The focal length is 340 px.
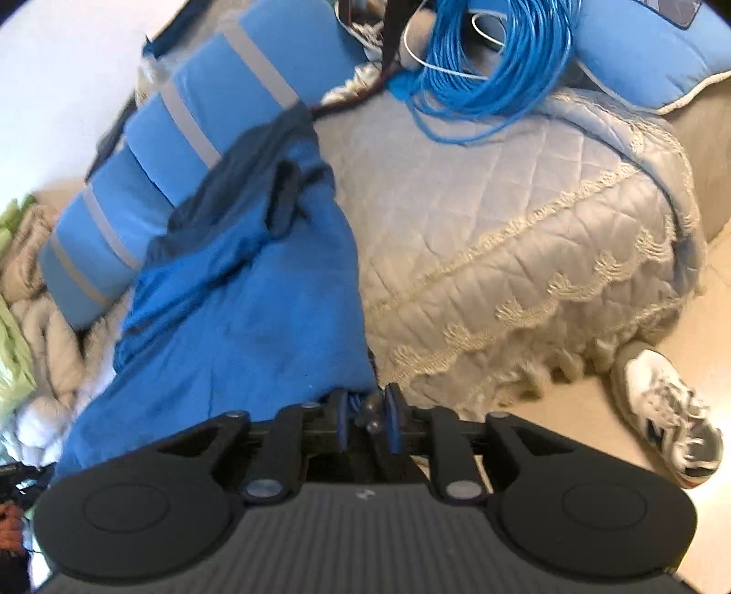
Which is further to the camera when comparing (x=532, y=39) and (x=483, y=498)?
(x=532, y=39)

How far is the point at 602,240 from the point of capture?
0.819ft

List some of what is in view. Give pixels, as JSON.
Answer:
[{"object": "white sneaker", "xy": [667, 411]}]

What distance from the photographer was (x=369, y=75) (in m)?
0.558

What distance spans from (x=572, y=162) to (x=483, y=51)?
34.4 centimetres

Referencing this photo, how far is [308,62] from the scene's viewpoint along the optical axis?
565 millimetres

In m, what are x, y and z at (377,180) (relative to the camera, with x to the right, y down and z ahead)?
(0.020, -0.159, 0.404)

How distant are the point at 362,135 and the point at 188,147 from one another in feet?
1.494

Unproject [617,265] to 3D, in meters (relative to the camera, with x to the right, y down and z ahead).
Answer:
(0.246, -0.041, 0.256)

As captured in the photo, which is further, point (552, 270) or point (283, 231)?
point (283, 231)

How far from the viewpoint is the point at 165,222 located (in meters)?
0.767

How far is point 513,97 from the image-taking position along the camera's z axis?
299 millimetres

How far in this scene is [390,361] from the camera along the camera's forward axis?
1.115 ft

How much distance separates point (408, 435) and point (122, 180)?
0.982m

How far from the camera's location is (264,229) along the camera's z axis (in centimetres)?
38.4

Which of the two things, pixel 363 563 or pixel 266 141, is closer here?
pixel 363 563

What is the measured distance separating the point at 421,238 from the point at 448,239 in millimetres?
28

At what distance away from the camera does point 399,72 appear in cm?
52.2
